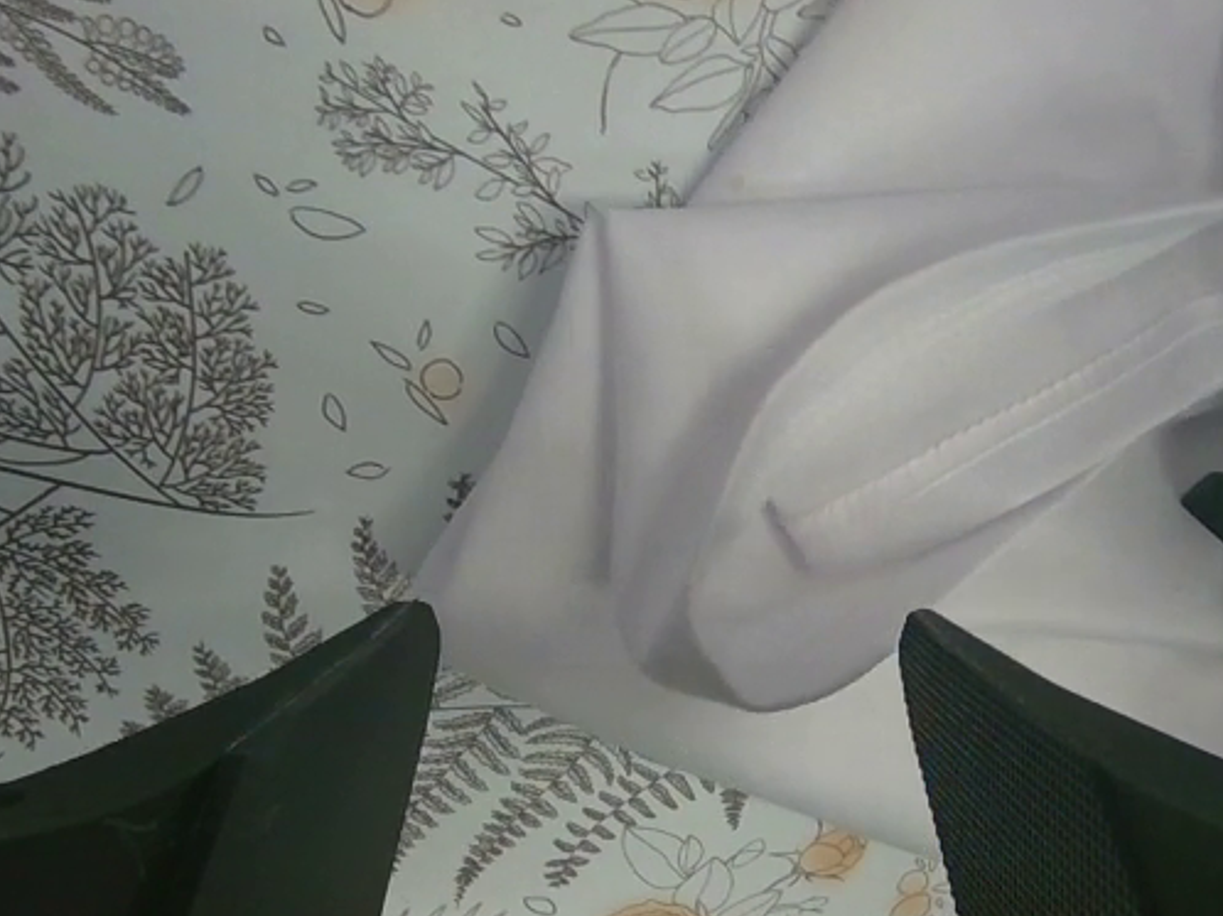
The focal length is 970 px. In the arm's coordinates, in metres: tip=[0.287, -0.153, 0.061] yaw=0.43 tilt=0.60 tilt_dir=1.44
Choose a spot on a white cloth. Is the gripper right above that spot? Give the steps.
White cloth: pixel (1076, 168)
Spot straight below the gripper: (590, 535)
Error right in the image: about 0.105 m
Error up in the image: about 0.066 m
Image right, in the arm's axes = (cos(yaw), sin(yaw)) = (cos(0.43), sin(0.43)) = (0.909, 0.417)
Image up, in the arm's axes = (-sin(yaw), cos(yaw)) = (-0.417, 0.909)
Move = error right * image right + error up * image up = 0.105 * (0.909, 0.417) + 0.066 * (-0.417, 0.909) = (0.068, 0.104) m
Goal = tip + move = (0.287, -0.153) + (0.068, 0.104) = (0.355, -0.049) m
Length of the move = sqrt(0.068^2 + 0.104^2) = 0.124 m
Lined up (within 0.02 m)? 0.124 >= 0.02, so no
